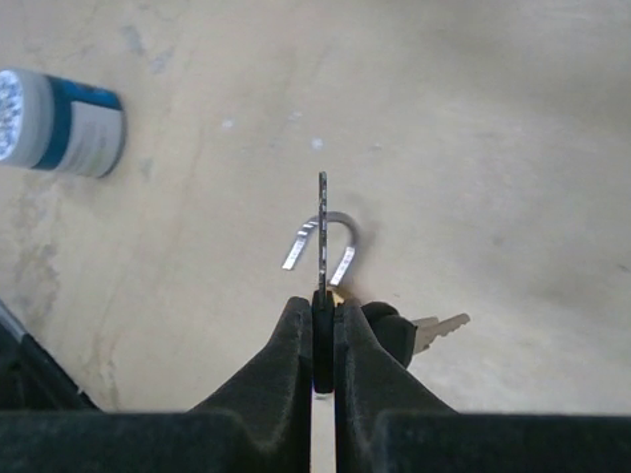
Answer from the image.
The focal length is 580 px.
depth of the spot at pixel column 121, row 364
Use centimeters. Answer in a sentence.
The spot at pixel column 121, row 364 appears at a camera distance of 40.3 cm.

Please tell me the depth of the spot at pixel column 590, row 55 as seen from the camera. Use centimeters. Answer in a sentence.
The estimated depth of the spot at pixel column 590, row 55 from the camera is 20.5 cm.

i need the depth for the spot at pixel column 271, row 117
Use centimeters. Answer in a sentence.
Seen from the camera, the spot at pixel column 271, row 117 lies at a depth of 31.3 cm.

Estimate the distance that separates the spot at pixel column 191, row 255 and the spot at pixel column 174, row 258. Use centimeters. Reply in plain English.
Straight-line distance, the spot at pixel column 191, row 255 to the spot at pixel column 174, row 258: 1.7 cm.

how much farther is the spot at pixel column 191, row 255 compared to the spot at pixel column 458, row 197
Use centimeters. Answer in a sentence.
The spot at pixel column 191, row 255 is more remote from the camera than the spot at pixel column 458, row 197 by 11.7 cm.

